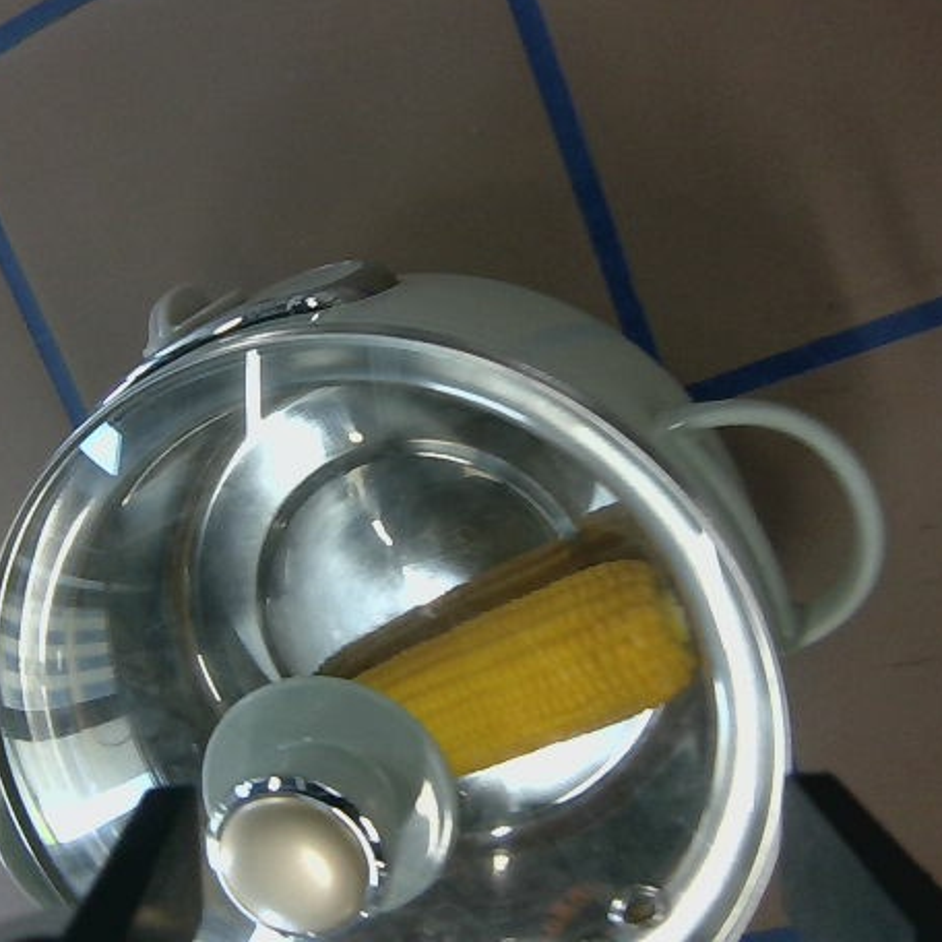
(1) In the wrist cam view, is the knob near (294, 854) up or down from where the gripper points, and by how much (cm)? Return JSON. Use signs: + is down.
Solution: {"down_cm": 4.1}
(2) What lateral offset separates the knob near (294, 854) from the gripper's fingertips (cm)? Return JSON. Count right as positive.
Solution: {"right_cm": -3.9}
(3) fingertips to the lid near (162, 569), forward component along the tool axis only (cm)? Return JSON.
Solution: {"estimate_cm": 18.0}
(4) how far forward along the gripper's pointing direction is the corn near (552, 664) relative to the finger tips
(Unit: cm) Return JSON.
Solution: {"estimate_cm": 14.3}
